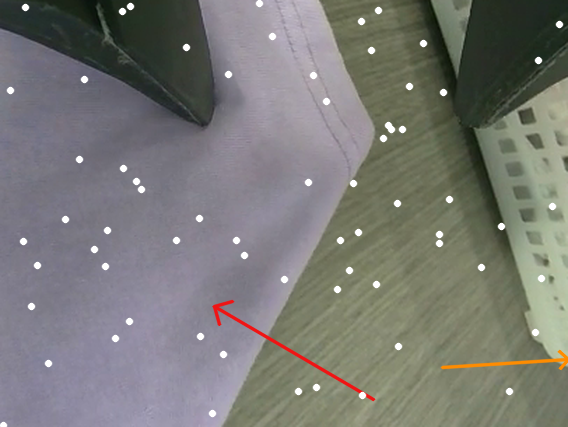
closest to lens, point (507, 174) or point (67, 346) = point (67, 346)
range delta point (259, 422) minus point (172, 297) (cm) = 2.2
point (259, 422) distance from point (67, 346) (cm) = 6.1
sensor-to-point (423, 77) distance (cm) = 23.0
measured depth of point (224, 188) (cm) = 14.7
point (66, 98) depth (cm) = 12.5
